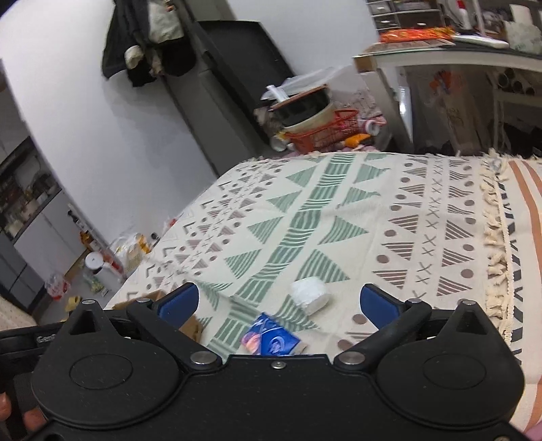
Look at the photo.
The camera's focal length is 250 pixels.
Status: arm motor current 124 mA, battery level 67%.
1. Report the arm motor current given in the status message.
The arm motor current is 124 mA.
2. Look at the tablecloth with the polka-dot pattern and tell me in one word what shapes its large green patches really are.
Triangles
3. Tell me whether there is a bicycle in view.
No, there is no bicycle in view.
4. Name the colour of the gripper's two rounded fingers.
Black
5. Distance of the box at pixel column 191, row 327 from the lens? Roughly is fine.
13 inches
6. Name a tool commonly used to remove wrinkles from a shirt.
A clothes iron
